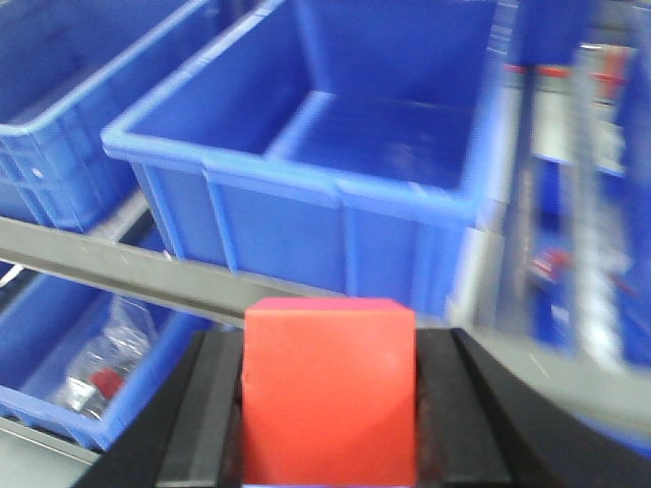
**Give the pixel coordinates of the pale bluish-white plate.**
This photo doesn't show any pale bluish-white plate.

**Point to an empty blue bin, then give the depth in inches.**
(337, 151), 29.6 inches

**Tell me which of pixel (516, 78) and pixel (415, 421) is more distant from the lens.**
I'd go with pixel (516, 78).

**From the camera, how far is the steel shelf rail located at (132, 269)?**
Around 22.9 inches.

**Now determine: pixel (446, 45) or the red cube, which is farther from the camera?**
My answer is pixel (446, 45).

